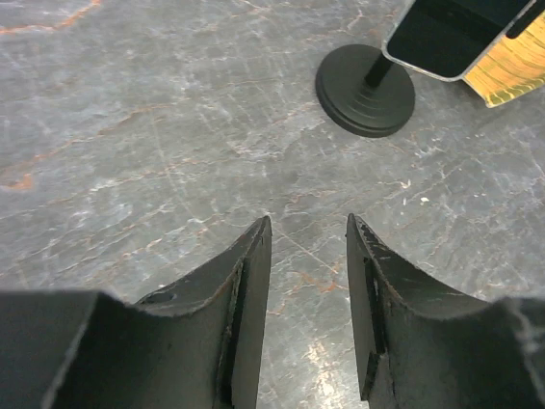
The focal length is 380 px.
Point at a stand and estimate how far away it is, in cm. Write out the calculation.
Location: (366, 91)
Endpoints: (322, 60), (405, 123)
Size in pixels = sqrt((405 - 322)^2 + (123 - 60)^2) = 104 px
True size ≈ 11.0 cm
Depth = focal length * true size / size in pixels = 380 * 11.0 / 104 = 40.2 cm
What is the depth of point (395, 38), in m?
0.283
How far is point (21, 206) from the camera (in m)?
0.283
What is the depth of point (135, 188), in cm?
31.1
